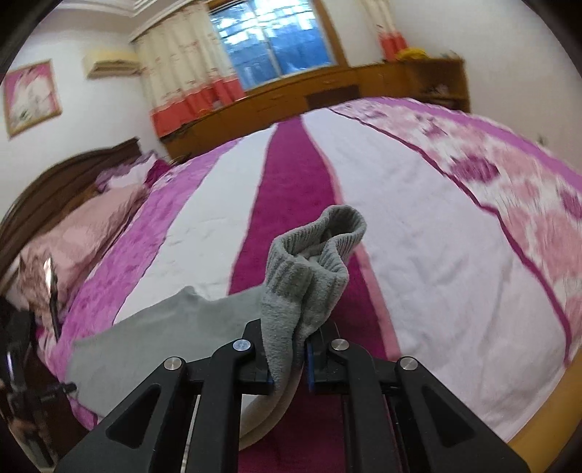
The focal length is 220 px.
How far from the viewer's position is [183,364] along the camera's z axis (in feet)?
0.213

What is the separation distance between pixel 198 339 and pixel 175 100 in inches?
111.16

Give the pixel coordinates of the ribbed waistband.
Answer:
[320,255]

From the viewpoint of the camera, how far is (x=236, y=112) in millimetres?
2028

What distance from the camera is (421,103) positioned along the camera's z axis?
0.801 m

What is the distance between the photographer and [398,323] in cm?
18.4

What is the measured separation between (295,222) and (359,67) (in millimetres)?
2343

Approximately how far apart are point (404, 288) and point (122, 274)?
0.655m

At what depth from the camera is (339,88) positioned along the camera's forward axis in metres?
1.881

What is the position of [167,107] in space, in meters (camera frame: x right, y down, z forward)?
(-1.467, -1.624, 1.981)

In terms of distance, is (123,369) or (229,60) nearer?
(123,369)

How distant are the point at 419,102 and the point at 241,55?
8.049ft

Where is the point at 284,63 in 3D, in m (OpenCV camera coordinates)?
(-0.080, -2.306, 2.160)

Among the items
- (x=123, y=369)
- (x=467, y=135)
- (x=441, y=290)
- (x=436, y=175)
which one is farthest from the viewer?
(x=467, y=135)

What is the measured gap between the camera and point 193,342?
9.40 inches

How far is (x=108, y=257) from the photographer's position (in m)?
0.645

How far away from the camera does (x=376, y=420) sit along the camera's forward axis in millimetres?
42

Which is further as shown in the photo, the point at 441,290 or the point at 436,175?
the point at 436,175
